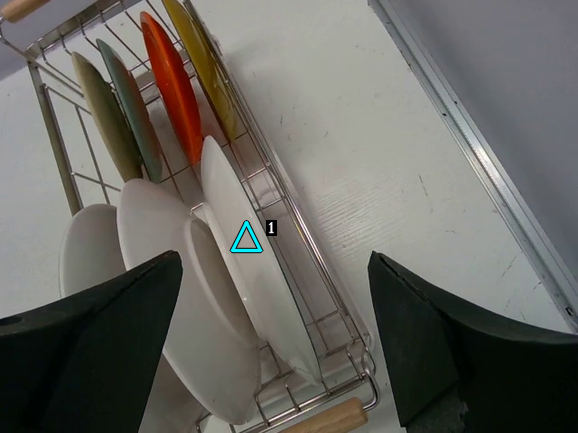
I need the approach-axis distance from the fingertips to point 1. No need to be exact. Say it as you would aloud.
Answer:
forty-three millimetres
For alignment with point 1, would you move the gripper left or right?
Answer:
left
